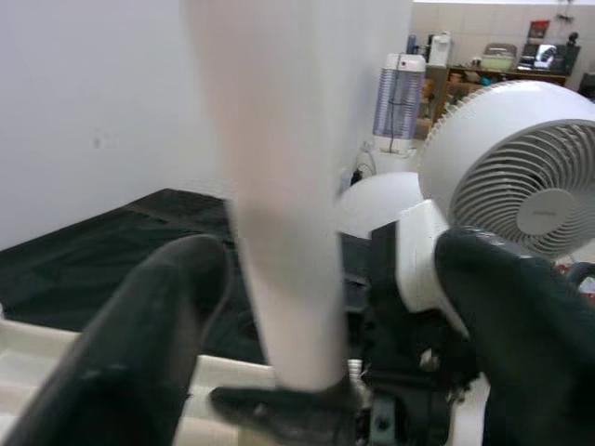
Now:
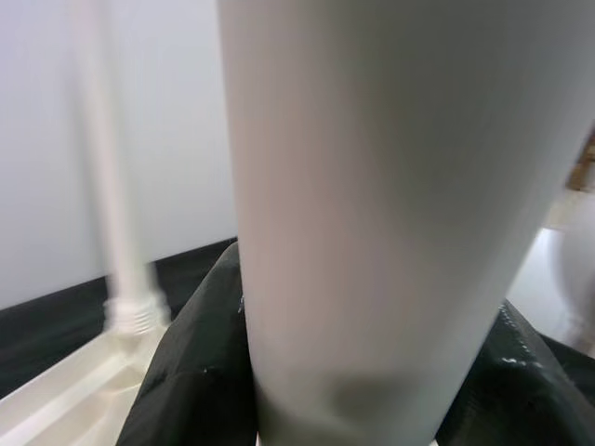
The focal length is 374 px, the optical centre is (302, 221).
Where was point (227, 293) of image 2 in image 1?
on the gripper
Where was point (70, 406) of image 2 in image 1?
out of view
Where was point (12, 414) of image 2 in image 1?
out of view
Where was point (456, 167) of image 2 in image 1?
out of view
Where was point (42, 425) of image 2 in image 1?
out of view
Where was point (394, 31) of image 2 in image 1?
out of view
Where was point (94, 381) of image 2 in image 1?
out of view
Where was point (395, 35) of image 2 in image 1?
out of view
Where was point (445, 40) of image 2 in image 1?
out of view
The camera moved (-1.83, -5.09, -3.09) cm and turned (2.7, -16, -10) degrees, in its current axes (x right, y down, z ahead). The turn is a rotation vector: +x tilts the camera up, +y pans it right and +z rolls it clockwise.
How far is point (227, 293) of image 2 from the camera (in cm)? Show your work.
Match in image 1: it moves with the camera, so can't triangulate
Estimated depth ≈ 6.6 cm
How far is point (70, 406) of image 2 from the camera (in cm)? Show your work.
Match in image 1: out of view, so can't triangulate
Estimated depth ≈ 34.4 cm
